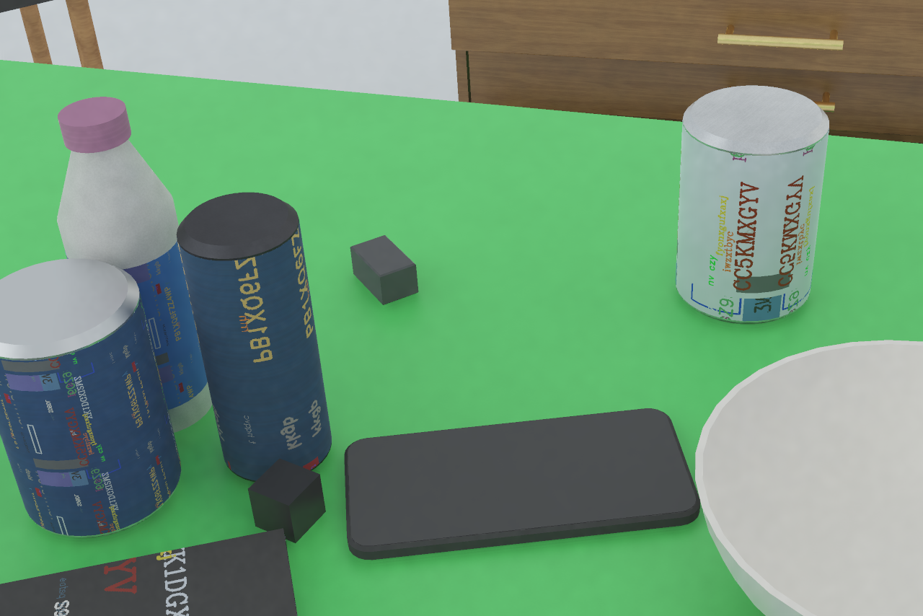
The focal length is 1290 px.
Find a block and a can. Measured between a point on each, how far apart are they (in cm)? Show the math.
Block: pixel (287, 499), depth: about 57.3 cm
Can: pixel (83, 399), depth: about 54.7 cm
Offset in the image plane: about 9.5 cm
Depth offset = 57.3 - 54.7 = 2.6 cm
Straight-line distance = sqrt(offset in the image plane^2 + depth offset^2) = sqrt(9.5^2 + 2.6^2) = 9.8 cm
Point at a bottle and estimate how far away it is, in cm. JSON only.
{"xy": [133, 240], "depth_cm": 58.9}
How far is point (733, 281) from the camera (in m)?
0.682
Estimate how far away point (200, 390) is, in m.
0.655
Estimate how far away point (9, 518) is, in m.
0.607
